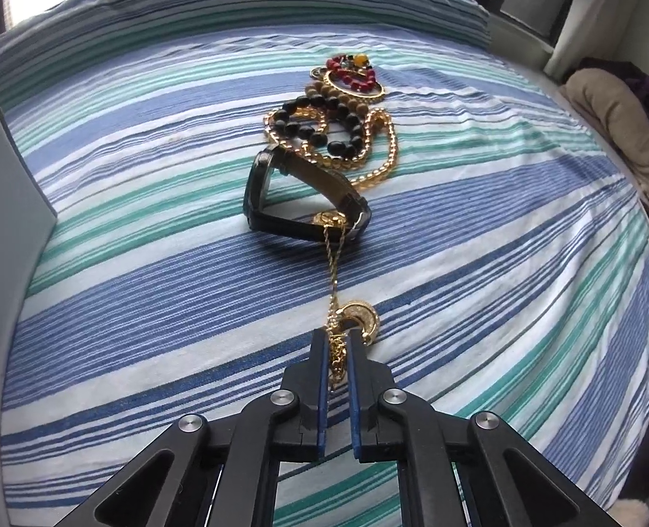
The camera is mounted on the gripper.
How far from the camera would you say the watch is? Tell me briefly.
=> The camera sees the watch at a depth of 181 mm.
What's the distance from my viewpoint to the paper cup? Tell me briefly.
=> This image doesn't seem to have a paper cup in it.
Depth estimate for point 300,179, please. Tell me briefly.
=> The distance from the camera to point 300,179 is 175 mm.
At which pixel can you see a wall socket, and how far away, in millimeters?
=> I can't find the wall socket in this picture.
